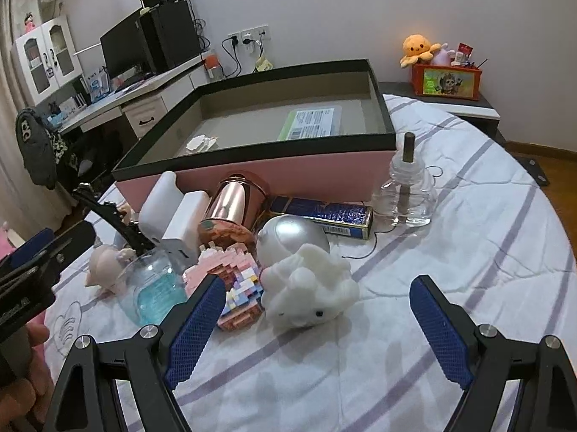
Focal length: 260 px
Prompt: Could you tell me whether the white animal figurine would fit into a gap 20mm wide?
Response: Nope

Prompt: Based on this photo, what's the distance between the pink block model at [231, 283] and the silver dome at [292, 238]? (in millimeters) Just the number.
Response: 50

